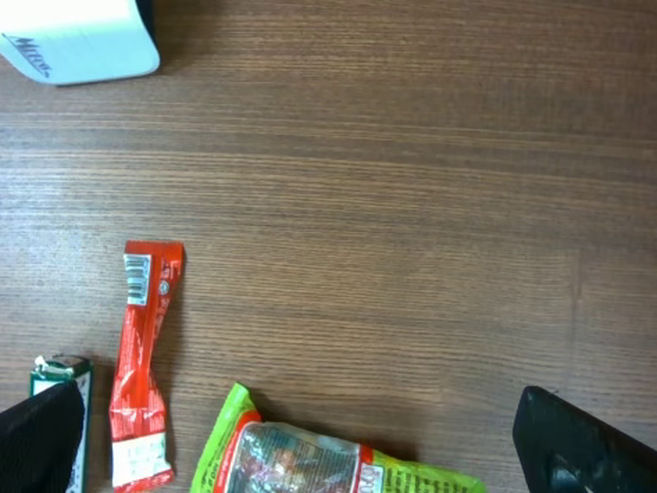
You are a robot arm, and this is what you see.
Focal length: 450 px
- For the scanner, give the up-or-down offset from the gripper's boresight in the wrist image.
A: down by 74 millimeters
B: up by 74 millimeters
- B
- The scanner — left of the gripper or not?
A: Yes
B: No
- A
